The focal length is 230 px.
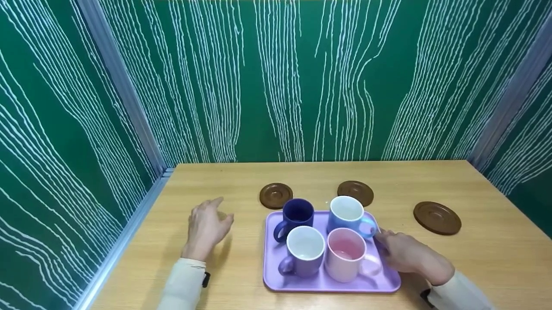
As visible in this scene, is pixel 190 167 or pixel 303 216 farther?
pixel 190 167

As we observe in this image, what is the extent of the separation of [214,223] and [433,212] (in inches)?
23.71

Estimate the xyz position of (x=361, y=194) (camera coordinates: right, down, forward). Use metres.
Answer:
(0.302, 0.118, 0.716)

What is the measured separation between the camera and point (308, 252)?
46.9 cm

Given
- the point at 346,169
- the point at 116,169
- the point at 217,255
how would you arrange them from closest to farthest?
the point at 217,255
the point at 116,169
the point at 346,169

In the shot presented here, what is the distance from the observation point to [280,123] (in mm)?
800

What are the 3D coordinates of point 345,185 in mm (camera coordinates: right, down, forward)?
(260, 94, 735)

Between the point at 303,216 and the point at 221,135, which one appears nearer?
the point at 303,216

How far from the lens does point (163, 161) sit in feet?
3.055

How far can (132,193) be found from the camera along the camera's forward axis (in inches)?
31.46

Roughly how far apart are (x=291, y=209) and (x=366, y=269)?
0.685 ft

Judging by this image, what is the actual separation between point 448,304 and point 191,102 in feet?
2.669

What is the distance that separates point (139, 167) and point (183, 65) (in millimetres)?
405

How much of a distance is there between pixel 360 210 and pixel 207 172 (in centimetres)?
55.0

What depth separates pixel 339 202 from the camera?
578 millimetres

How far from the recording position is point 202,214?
1.708 feet

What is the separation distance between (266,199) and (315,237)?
263 mm

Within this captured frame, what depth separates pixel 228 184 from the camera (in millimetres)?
812

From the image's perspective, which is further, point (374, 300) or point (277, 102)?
point (277, 102)

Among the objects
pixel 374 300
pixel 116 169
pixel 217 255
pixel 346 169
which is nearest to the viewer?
pixel 374 300

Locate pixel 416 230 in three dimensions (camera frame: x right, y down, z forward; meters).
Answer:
(0.412, 0.200, 0.620)

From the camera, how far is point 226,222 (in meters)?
0.538

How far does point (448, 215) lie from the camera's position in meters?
0.626
